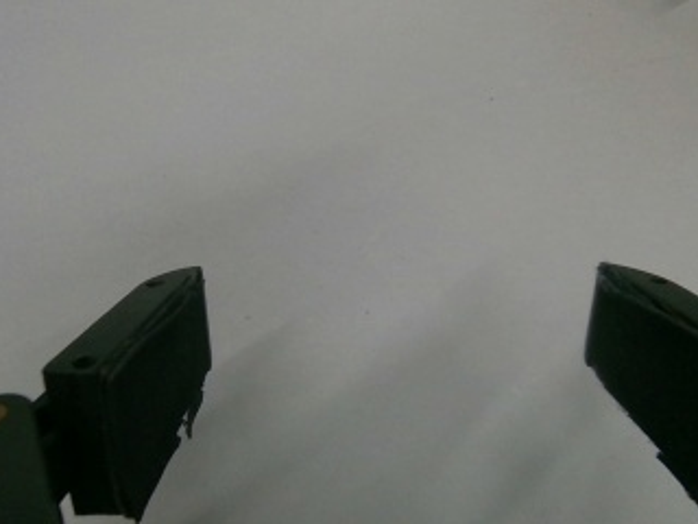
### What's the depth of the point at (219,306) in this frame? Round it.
5 inches

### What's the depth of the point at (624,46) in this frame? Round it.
8 inches

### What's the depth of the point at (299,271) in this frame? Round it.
5 inches

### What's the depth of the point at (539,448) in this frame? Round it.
4 inches

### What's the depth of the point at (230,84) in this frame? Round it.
7 inches

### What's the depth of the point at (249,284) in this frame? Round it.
5 inches

